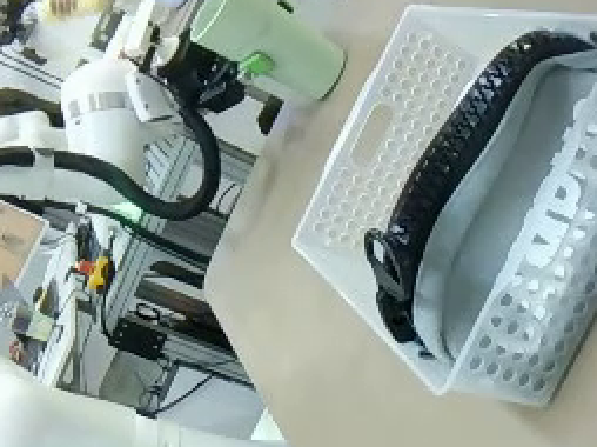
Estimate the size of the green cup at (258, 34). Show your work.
True size ≈ 17.4 cm
Edges: (205, 2), (335, 82)
Apparent size = sqrt((335 - 205)^2 + (82 - 2)^2) = 153 px
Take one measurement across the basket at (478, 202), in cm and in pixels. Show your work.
True size ≈ 21.2 cm
Edges: (400, 357), (573, 15)
Apparent size = sqrt((573 - 400)^2 + (357 - 15)^2) = 383 px
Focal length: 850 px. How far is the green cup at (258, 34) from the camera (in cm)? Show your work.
Depth = focal length * true size / apparent size = 850 * 17.4 / 153 = 96.7 cm
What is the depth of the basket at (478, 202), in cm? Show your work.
Depth = focal length * true size / apparent size = 850 * 21.2 / 383 = 47.0 cm
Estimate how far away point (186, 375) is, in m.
2.35
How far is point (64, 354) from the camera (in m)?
2.21
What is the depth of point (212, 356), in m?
2.27
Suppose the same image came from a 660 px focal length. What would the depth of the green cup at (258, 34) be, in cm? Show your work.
Depth = focal length * true size / apparent size = 660 * 17.4 / 153 = 75.1 cm
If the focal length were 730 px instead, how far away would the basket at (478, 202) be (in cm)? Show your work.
Depth = focal length * true size / apparent size = 730 * 21.2 / 383 = 40.4 cm
